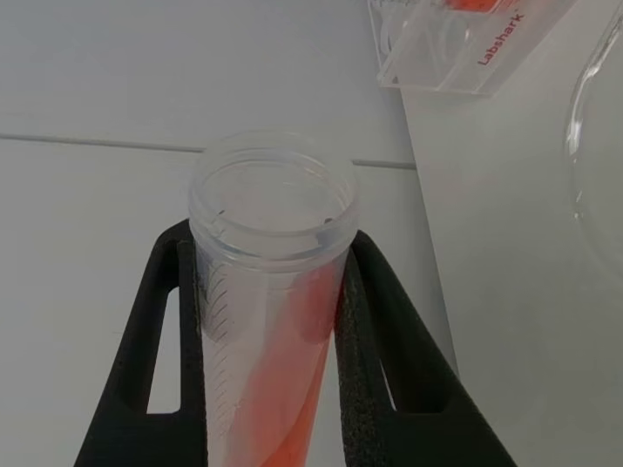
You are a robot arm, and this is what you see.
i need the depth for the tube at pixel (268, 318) Around 11.4 centimeters.
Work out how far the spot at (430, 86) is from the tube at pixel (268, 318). Around 27.7 centimeters.
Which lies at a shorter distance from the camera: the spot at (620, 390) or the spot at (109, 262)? The spot at (620, 390).
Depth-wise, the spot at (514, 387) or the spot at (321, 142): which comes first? The spot at (514, 387).
